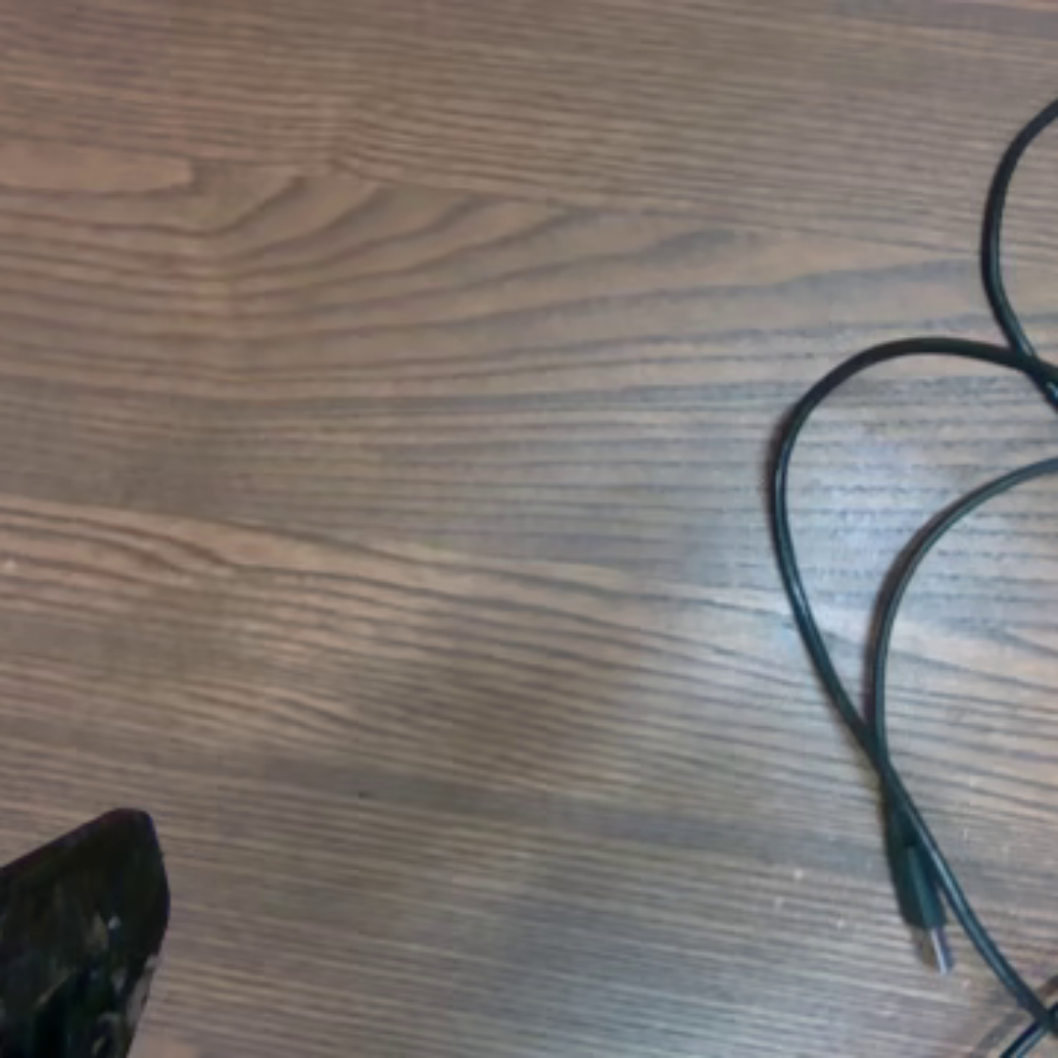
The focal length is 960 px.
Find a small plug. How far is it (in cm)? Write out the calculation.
Location: (918, 900)
Endpoints: (885, 809), (945, 972)
Span in the image = sqrt((945 - 885)^2 + (972 - 809)^2) = 174 px
True span: about 5.2 cm
Distance from the camera = focal length * true span / span in the image = 960 * 5.2 / 174 = 28.7 cm
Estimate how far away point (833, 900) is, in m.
0.294
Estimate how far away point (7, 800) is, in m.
0.305
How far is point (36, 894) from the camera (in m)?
0.076
